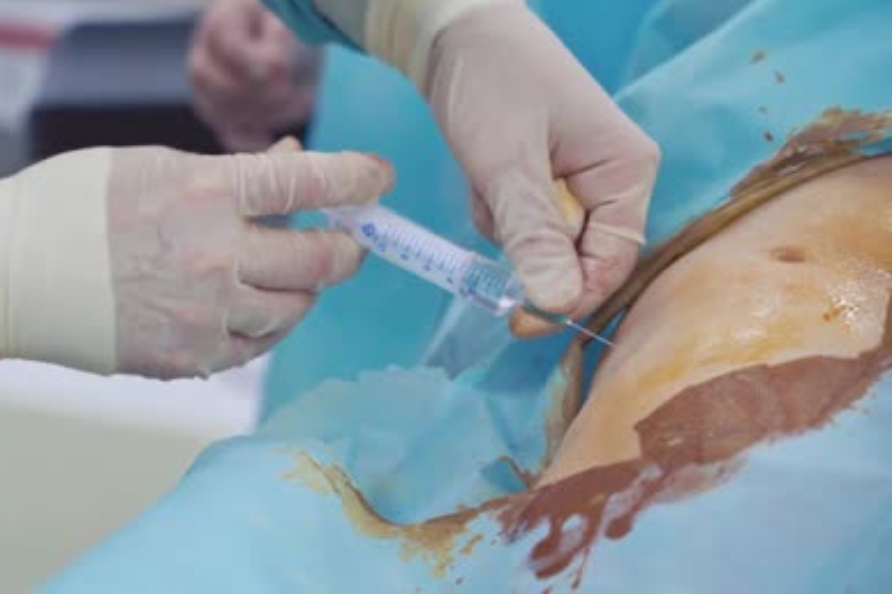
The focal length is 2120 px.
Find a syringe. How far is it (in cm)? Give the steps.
Pixel: (442, 262)
Endpoints: (326, 209), (611, 345)
Span in the image = √((611 - 326)² + (345 - 209)²) = 316 px
Real span ≈ 13.7 cm
Depth = focal length · real span / span in the image = 2120 · 13.7 / 316 = 91.9 cm
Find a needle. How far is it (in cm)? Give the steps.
Pixel: (567, 324)
Endpoints: (523, 303), (615, 345)
Span in the image = √((615 - 523)² + (345 - 303)²) = 101 px
Real span ≈ 4.4 cm
Depth = focal length · real span / span in the image = 2120 · 4.4 / 101 = 92.4 cm
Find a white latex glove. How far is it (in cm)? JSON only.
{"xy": [98, 262], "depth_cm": 85.9}
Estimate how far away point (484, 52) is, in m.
0.96
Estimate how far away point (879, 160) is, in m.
0.91
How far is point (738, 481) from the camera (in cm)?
80.4
